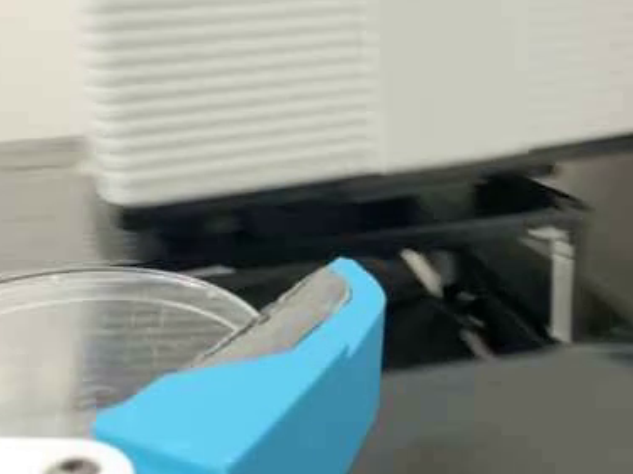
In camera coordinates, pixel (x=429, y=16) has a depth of 14 inches.
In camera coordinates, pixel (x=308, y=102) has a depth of 14 inches.
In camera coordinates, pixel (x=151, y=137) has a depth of 13 inches.
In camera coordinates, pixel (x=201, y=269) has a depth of 16 inches.
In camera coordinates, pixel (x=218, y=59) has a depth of 13 inches.
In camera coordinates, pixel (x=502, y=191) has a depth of 18 inches.
